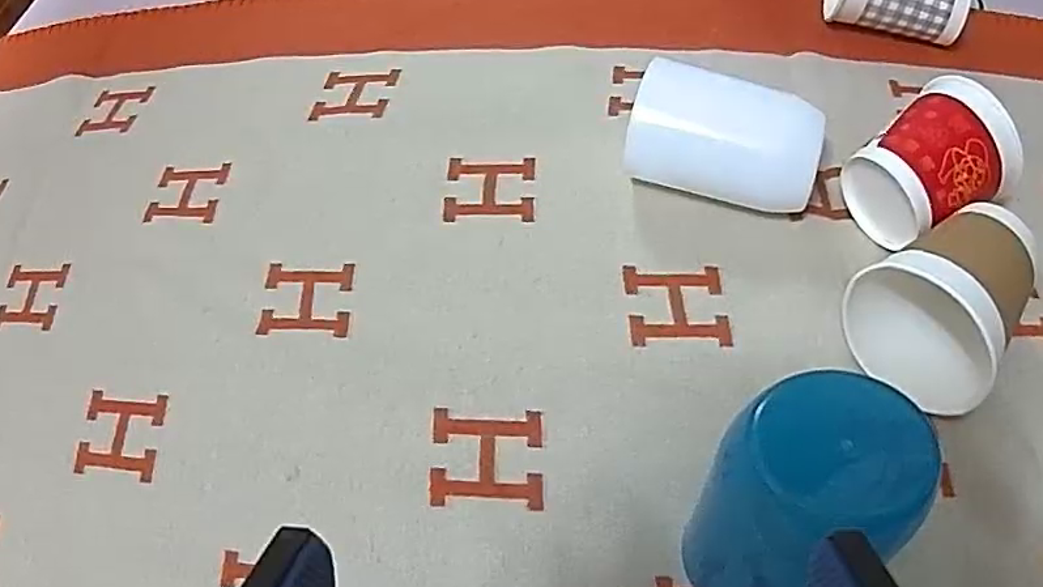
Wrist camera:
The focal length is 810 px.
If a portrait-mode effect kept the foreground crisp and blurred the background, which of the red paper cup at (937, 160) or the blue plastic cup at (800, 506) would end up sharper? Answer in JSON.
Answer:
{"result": "the blue plastic cup"}
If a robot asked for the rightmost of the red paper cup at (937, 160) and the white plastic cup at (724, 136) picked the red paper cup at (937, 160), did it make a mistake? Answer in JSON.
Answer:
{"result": "no"}
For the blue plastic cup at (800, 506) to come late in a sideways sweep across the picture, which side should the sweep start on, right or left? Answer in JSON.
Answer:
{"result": "left"}
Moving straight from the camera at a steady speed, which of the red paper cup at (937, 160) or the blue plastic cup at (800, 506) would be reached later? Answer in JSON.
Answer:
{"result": "the red paper cup"}
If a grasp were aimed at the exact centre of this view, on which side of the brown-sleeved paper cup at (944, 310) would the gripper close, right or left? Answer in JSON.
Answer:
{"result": "left"}
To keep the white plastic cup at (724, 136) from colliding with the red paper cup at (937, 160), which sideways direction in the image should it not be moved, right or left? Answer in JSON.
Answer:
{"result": "right"}
